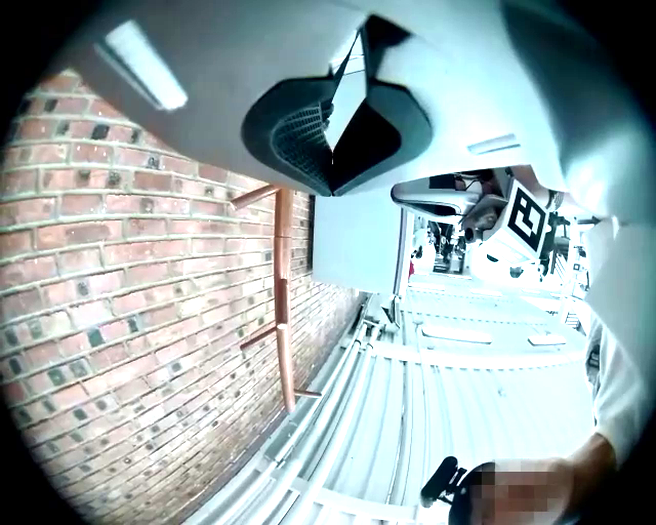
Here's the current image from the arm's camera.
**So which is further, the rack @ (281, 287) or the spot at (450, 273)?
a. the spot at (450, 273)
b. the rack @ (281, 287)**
a

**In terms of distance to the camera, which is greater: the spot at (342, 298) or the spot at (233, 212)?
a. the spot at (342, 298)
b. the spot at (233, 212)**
a

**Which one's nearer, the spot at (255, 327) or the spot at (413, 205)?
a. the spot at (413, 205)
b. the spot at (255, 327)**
a

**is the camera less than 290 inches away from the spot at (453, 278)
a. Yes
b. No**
a

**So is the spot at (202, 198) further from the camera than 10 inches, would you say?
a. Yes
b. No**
a

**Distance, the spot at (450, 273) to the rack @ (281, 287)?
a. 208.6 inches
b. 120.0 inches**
a

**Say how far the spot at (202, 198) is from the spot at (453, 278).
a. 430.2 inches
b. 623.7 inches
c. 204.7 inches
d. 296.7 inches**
c

